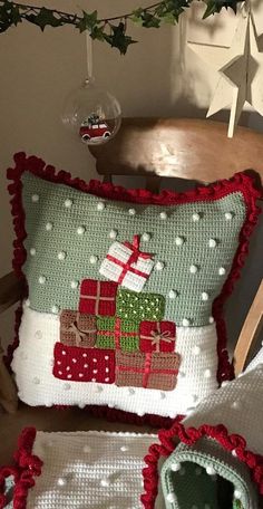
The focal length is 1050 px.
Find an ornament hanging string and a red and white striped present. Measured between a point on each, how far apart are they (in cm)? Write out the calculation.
Ornament hanging string: at (89, 58), depth ~ 206.6 cm
Red and white striped present: at (127, 265), depth ~ 199.6 cm
Difference in the image plane ~ 41.2 cm
Depth difference = 206.6 - 199.6 = 7.0 cm
Straight-line distance = sqrt(difference in the image plane**2 + depth difference**2) = sqrt(41.2**2 + 7.0**2) = 41.8 cm
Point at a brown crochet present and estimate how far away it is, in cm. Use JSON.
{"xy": [147, 370], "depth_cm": 202.7}
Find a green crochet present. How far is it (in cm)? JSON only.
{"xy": [139, 306], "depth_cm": 200.4}
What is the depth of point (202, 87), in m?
2.259
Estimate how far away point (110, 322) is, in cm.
201.9
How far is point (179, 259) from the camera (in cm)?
199.7
